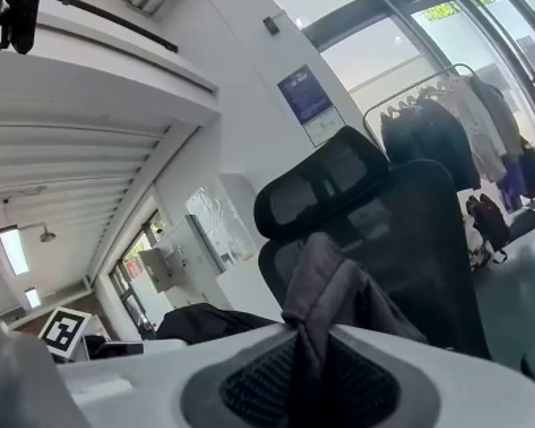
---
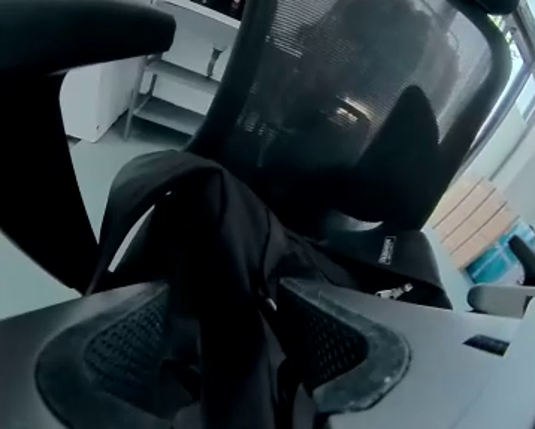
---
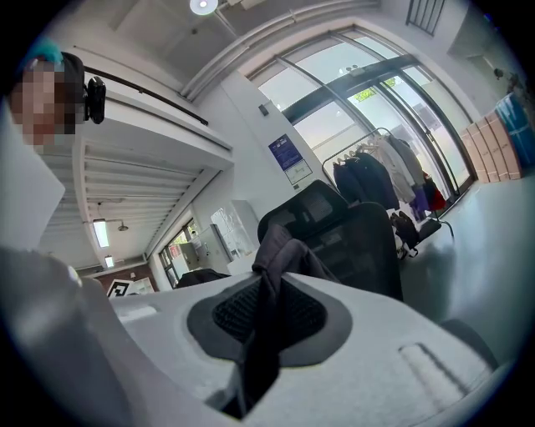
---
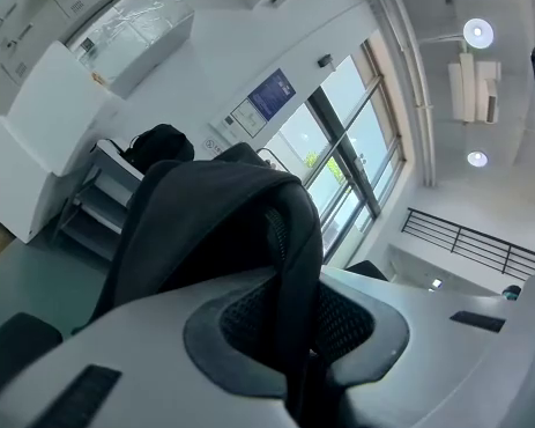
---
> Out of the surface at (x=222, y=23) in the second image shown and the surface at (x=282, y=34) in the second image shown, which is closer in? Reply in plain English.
Out of the surface at (x=222, y=23) in the second image shown and the surface at (x=282, y=34) in the second image shown, closest to the camera is the surface at (x=282, y=34) in the second image shown.
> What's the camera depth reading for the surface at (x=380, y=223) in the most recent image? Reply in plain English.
The distance between the camera and the surface at (x=380, y=223) in the most recent image comes out to 371.3 cm.
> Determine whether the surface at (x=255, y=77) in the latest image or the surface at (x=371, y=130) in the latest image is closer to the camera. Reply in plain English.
Comparing the surface at (x=255, y=77) in the latest image with the surface at (x=371, y=130) in the latest image, the nearer to the camera is the surface at (x=255, y=77) in the latest image.
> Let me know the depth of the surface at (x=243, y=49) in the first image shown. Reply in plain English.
Looking through the camera, the surface at (x=243, y=49) in the first image shown is about 168.8 cm away.
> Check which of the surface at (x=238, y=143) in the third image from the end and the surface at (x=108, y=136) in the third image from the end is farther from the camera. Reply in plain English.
Of the surface at (x=238, y=143) in the third image from the end and the surface at (x=108, y=136) in the third image from the end, the one with the larger depth is the surface at (x=108, y=136) in the third image from the end.
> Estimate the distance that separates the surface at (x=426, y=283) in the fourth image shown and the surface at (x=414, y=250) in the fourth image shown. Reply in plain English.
Between the surface at (x=426, y=283) in the fourth image shown and the surface at (x=414, y=250) in the fourth image shown, the distance is 259.9 cm.
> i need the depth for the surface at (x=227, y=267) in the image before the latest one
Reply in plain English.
Seen from the camera, the surface at (x=227, y=267) in the image before the latest one lies at a depth of 146.9 cm.
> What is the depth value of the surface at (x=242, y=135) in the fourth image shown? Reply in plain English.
By my estimate, the surface at (x=242, y=135) in the fourth image shown is 140.1 cm from the camera.
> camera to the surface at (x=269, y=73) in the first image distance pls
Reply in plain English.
Looking through the camera, the surface at (x=269, y=73) in the first image is about 159.0 cm away.
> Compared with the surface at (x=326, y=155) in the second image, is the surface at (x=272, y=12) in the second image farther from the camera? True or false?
False
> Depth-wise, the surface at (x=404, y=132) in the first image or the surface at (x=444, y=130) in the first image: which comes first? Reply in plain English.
Looking at the surface at (x=404, y=132) in the first image and the surface at (x=444, y=130) in the first image, the camera sits closer to the surface at (x=444, y=130) in the first image.
